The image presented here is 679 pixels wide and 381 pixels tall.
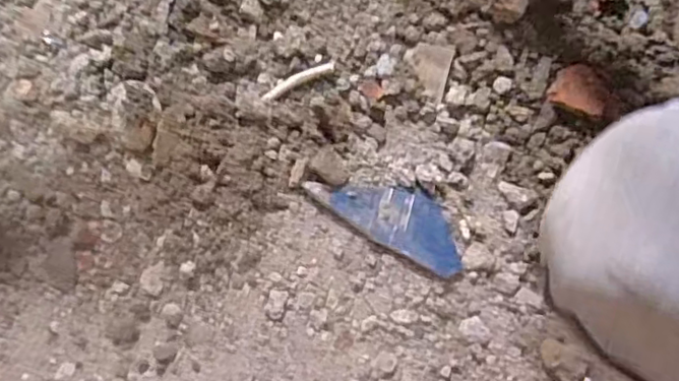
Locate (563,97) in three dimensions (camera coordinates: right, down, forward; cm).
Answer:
(20.6, -8.6, 57.8)

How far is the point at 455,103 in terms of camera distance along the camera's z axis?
58.9cm

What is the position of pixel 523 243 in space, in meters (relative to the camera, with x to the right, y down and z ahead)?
(0.164, 0.047, 0.559)

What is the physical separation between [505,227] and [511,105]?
0.12 metres

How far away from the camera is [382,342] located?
1.694ft

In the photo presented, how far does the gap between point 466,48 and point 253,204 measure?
25.2 centimetres

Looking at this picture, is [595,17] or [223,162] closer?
[223,162]

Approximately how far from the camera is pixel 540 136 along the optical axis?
0.59 metres

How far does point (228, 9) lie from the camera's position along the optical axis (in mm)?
607

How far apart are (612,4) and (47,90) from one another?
21.74 inches

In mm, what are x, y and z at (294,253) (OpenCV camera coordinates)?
(-39, 54, 535)

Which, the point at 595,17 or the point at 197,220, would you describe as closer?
the point at 197,220

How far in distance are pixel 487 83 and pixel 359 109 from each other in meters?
0.12

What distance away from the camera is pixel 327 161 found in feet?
1.79

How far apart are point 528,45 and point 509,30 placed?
0.074 ft

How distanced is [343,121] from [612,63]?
10.63 inches

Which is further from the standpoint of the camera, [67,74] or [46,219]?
[67,74]

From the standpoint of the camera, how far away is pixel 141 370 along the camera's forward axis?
51.8 cm

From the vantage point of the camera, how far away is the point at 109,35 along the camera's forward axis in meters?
0.60

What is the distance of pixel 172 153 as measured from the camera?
53.9 cm

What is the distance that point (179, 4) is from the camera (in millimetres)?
588
